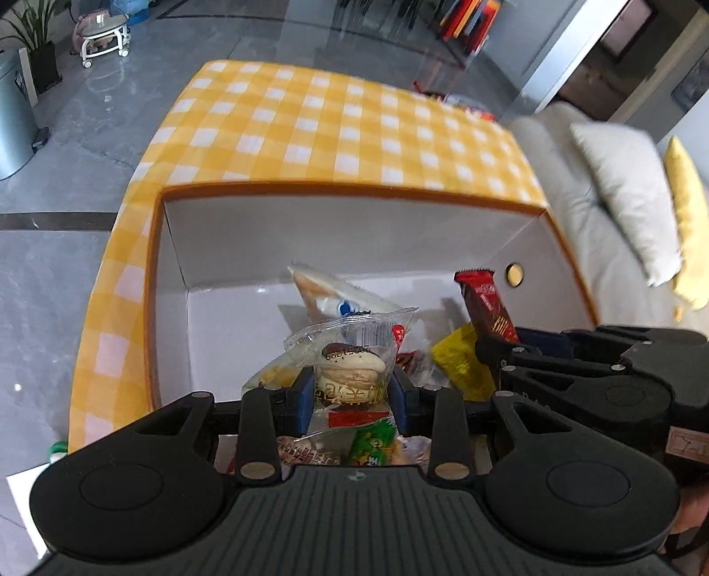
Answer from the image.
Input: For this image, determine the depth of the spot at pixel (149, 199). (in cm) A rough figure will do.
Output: 26 centimeters
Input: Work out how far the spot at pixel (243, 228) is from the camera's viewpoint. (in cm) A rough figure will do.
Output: 19 centimeters
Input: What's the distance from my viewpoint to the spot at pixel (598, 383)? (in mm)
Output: 103 millimeters
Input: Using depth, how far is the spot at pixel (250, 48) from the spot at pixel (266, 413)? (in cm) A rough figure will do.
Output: 167 centimeters
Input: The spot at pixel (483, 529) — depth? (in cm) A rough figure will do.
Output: 4 centimeters
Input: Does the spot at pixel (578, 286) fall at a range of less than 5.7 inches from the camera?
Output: no
